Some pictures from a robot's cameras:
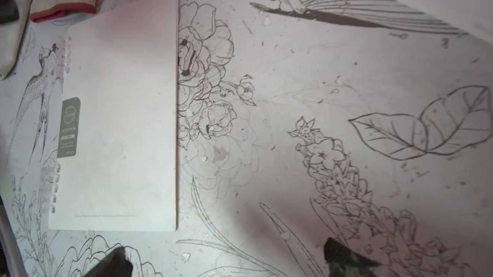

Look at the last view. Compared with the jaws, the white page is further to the left in the image.
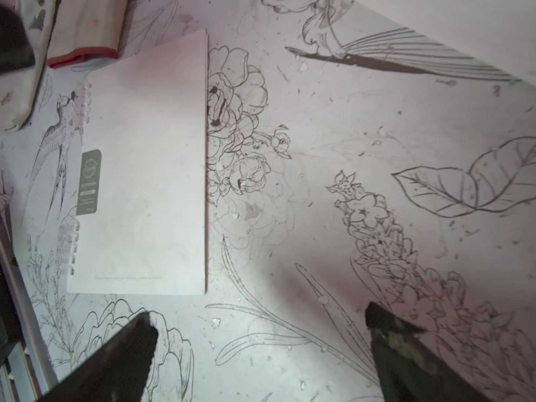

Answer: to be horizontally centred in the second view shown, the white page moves right.
